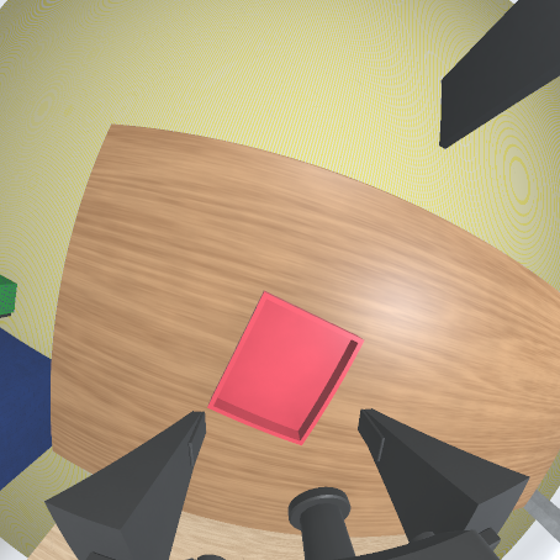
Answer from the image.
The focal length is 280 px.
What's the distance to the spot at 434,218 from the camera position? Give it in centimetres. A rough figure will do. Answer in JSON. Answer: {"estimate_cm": 31}
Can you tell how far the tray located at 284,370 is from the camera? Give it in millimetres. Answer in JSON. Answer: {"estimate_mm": 295}
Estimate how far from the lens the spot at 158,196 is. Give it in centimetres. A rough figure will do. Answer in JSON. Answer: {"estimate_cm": 28}
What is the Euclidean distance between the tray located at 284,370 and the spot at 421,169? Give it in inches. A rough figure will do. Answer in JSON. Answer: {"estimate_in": 55}
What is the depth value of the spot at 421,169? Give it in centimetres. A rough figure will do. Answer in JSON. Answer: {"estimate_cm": 126}
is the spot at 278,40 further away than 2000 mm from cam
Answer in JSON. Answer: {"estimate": false}
